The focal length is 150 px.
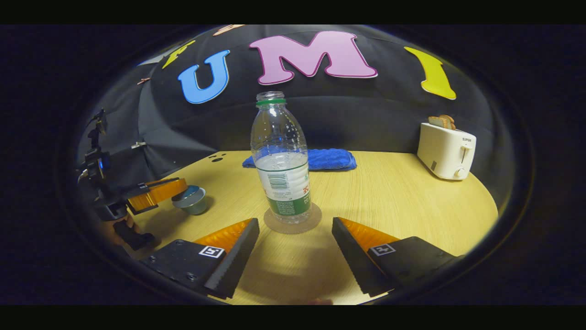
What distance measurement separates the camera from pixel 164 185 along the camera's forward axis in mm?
193

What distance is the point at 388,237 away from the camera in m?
0.093

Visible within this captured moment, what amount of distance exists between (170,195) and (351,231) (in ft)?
0.922

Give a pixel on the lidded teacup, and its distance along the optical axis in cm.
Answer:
(191, 200), 24.3 cm

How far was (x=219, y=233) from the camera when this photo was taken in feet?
0.360

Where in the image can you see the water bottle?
(281, 160)

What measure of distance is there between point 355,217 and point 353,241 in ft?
0.494

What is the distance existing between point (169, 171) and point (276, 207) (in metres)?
0.760

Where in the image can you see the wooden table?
(403,197)

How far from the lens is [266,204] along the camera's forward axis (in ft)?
0.976

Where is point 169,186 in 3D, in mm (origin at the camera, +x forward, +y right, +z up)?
(204, -213, -14)

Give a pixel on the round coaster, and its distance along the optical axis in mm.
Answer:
(293, 223), 225 mm

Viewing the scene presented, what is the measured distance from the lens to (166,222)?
244mm

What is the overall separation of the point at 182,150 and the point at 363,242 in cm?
80.9

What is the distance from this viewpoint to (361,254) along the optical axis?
8.0 cm

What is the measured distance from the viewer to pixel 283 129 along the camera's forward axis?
15.4 cm

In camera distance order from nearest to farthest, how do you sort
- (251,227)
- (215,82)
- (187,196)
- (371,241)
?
(371,241), (251,227), (187,196), (215,82)

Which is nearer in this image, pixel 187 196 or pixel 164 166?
pixel 187 196

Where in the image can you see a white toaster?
(447, 148)

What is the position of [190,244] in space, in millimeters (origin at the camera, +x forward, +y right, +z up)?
(76, -67, -50)

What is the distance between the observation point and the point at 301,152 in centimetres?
17.3
